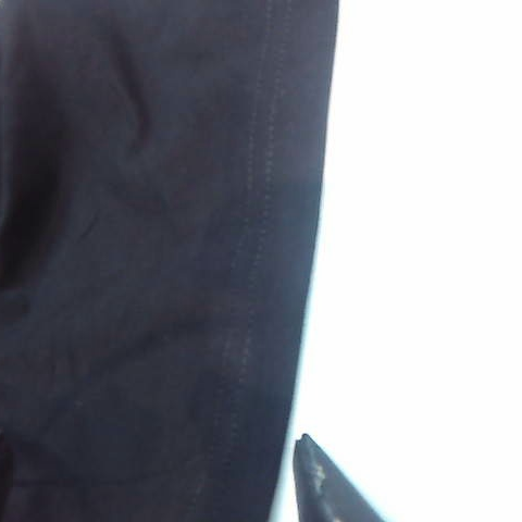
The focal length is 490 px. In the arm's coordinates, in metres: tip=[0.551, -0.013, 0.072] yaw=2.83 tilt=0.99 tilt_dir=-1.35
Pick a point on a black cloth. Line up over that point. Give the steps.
Black cloth: at (88, 174)
Going straight down, the gripper lands at: (247, 440)
Offset right in the picture ≈ -0.065 m
Offset up in the picture ≈ 0.085 m
Picture right, in the arm's axes = (cos(yaw), sin(yaw)) = (cos(2.83), sin(2.83)) = (-0.952, 0.307)
Picture up, in the arm's axes = (-sin(yaw), cos(yaw)) = (-0.307, -0.952)
Move = offset right * picture right + offset up * picture up = -0.065 * (-0.952, 0.307) + 0.085 * (-0.307, -0.952) = (0.036, -0.101) m
Goal = tip + move = (0.551, -0.013) + (0.036, -0.101) = (0.587, -0.114) m
Length of the move = sqrt(0.036^2 + (-0.101)^2) = 0.107 m
Lined up before the move (within 0.02 m)? 0.107 >= 0.02, so no
